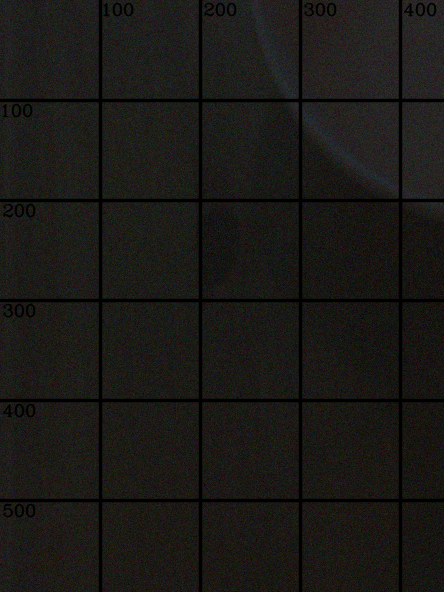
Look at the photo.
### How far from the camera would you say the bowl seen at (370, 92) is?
around 165 mm

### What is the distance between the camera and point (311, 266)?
around 171 mm

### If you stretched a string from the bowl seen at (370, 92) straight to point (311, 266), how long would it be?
around 53 mm

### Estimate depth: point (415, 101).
around 163 mm

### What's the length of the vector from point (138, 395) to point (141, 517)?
around 36 mm

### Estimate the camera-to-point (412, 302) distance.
around 164 mm

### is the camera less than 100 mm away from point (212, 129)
no

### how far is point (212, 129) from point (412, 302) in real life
around 83 mm

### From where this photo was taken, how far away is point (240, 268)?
around 176 mm

